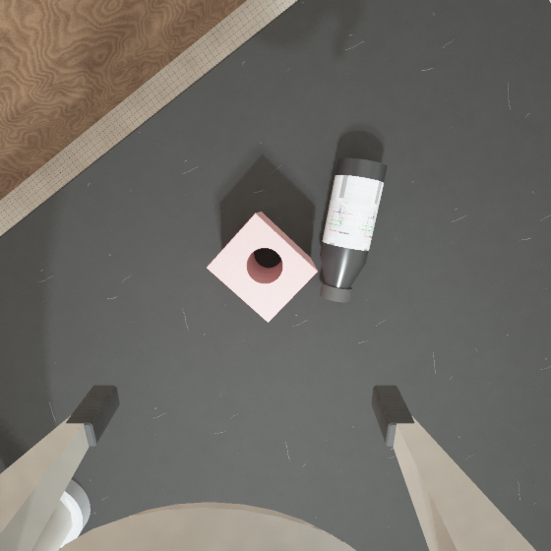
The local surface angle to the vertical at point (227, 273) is 90°.
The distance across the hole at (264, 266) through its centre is 3 centimeters.
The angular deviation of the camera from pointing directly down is 11°.
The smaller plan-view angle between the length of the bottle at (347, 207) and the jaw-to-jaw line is 80°.
